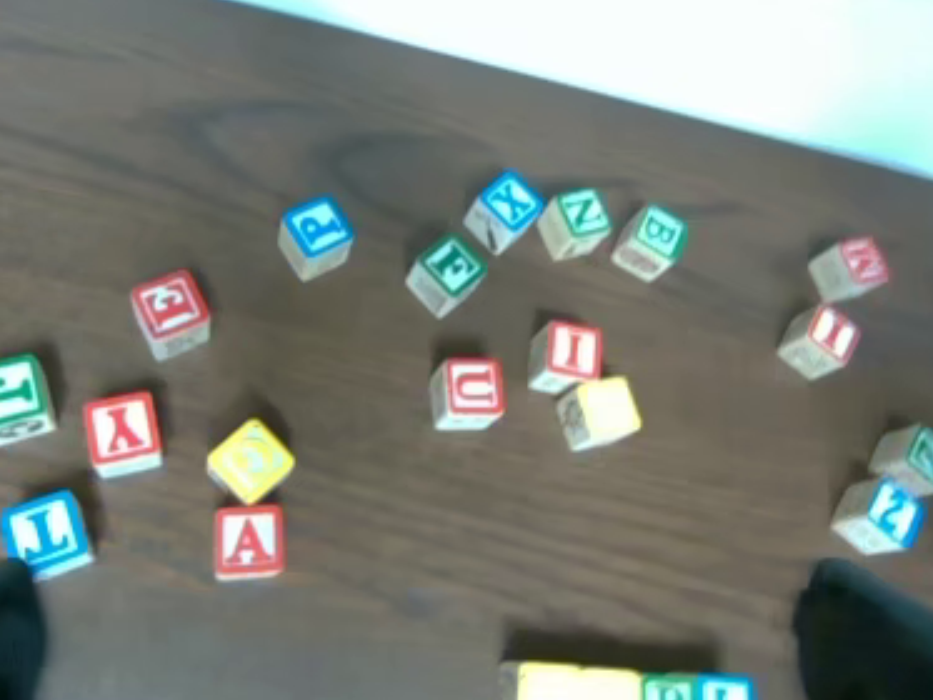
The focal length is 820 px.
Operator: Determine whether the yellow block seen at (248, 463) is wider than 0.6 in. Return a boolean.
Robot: True
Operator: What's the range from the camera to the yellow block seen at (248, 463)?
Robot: 15.0 in.
